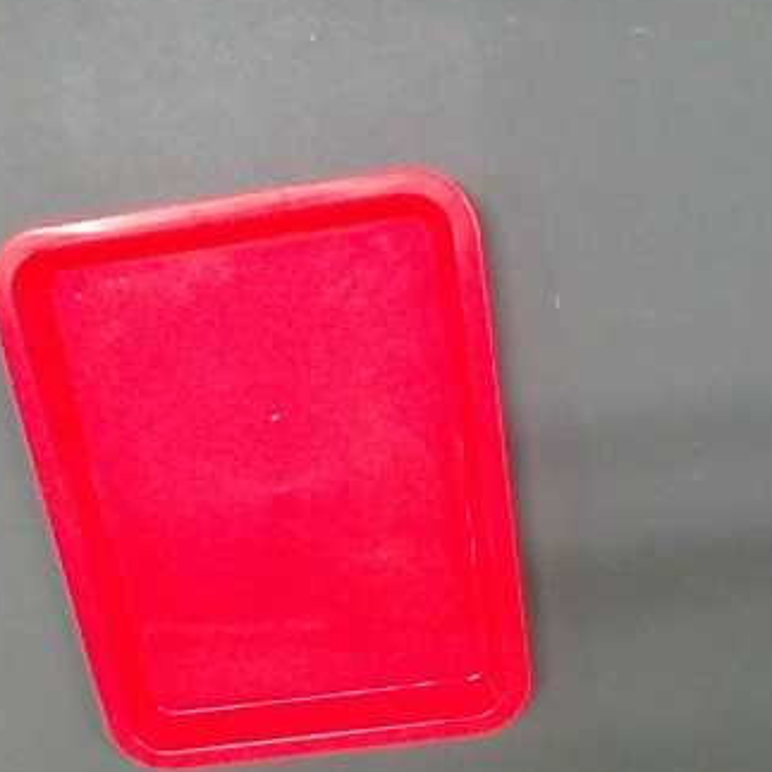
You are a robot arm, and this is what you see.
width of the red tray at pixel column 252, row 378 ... 26.6 centimeters.
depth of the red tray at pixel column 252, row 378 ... 53.2 centimeters.
